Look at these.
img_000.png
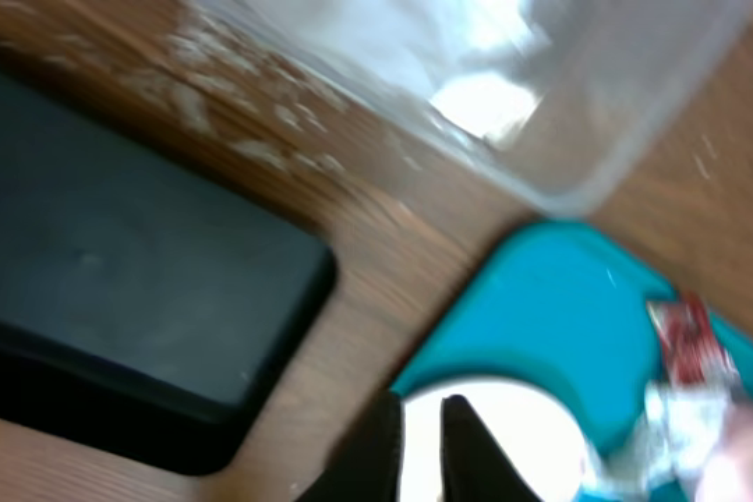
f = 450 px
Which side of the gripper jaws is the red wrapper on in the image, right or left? Right
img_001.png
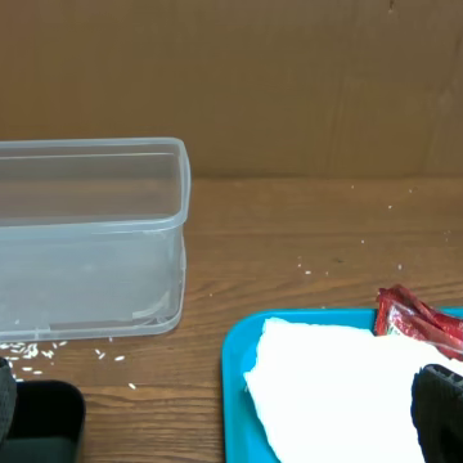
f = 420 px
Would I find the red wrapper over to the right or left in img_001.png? Right
